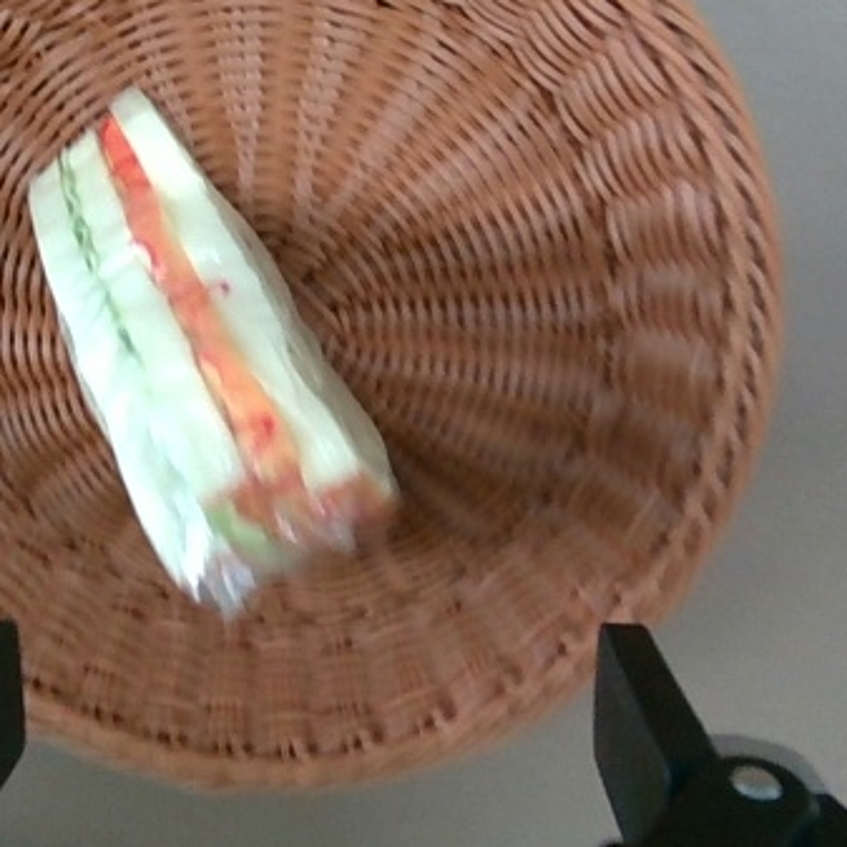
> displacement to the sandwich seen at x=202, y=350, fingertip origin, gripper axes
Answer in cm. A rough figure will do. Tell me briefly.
Looks like 3 cm left, 3 cm up and 7 cm forward.
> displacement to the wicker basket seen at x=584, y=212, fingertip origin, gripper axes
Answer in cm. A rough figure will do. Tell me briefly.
Looks like 7 cm right, 6 cm up and 16 cm forward.
